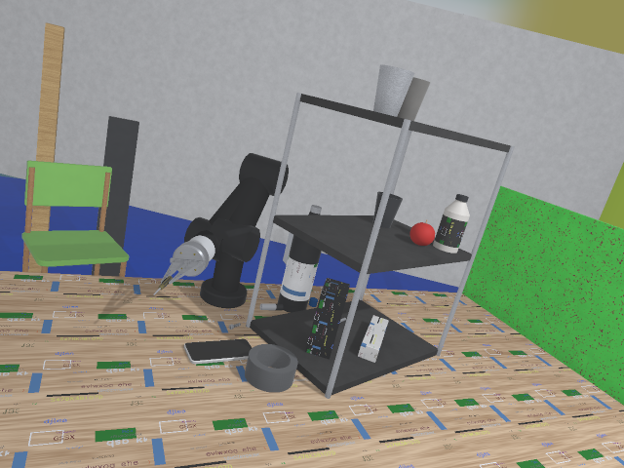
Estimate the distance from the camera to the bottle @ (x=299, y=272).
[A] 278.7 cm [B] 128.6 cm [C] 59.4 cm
B
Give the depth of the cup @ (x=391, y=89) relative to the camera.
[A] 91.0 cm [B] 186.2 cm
A
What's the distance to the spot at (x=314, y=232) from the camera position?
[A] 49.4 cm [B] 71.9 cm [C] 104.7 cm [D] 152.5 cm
C
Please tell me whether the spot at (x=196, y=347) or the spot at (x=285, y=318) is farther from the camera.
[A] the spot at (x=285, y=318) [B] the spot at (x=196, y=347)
A
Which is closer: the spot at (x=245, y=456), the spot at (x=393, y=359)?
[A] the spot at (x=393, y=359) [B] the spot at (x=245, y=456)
B
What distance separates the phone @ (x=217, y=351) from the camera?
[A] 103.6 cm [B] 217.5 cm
A
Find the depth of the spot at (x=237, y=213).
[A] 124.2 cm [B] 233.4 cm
A
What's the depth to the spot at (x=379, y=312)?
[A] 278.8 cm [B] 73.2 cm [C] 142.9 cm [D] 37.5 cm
C
